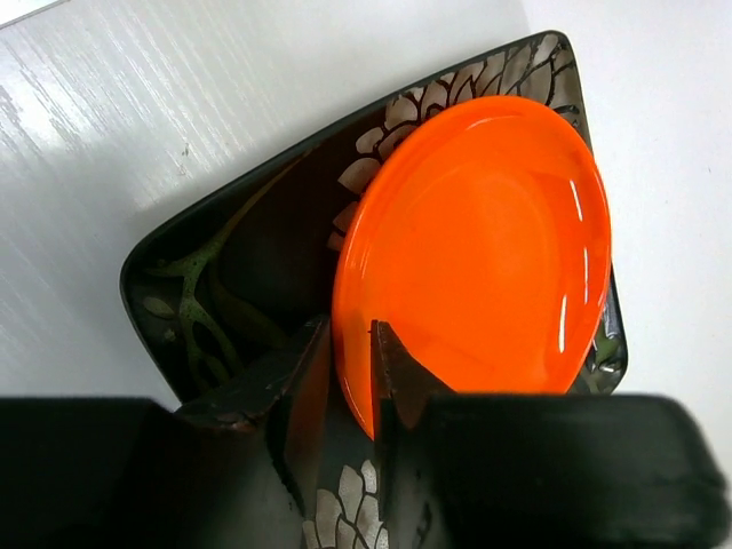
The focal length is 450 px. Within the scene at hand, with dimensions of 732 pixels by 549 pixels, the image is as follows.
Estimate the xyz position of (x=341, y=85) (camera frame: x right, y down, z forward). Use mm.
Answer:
(-9, -69, 159)

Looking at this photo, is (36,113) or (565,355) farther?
(565,355)

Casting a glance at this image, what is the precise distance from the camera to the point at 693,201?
32.0 centimetres

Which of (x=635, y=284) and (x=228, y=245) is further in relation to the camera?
(x=635, y=284)

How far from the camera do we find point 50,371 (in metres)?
0.125

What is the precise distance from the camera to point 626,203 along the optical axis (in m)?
0.272

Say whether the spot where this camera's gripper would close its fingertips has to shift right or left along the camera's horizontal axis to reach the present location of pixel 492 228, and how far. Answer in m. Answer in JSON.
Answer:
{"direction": "right", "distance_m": 0.057}

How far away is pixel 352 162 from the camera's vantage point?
0.147 m

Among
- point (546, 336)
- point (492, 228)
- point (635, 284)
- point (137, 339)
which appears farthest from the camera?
point (635, 284)

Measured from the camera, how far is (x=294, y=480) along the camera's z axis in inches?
3.67

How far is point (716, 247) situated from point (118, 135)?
1.375 feet

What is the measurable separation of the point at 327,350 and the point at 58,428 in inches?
4.35

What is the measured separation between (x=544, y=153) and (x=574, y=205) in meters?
0.031

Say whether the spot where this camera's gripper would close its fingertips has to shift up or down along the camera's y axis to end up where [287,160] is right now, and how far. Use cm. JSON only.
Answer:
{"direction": "up", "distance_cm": 5.0}

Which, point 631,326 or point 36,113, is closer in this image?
point 36,113

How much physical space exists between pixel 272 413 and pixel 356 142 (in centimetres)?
9.7

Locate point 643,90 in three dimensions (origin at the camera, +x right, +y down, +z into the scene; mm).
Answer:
(164, -111, 263)

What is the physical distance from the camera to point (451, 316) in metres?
0.177

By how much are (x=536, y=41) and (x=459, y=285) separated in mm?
98

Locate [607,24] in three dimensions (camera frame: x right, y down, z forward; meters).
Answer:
(0.128, -0.135, 0.235)

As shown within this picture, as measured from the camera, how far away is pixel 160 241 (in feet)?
0.362

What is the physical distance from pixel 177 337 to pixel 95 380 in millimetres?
35

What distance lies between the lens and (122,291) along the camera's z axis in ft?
0.353

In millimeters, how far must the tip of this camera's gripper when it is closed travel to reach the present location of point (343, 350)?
7

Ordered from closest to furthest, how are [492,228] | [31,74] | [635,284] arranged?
1. [31,74]
2. [492,228]
3. [635,284]

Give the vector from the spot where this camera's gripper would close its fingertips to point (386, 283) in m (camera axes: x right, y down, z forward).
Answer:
(0.013, -0.015, 0.008)

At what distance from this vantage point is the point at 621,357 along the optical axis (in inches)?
9.59
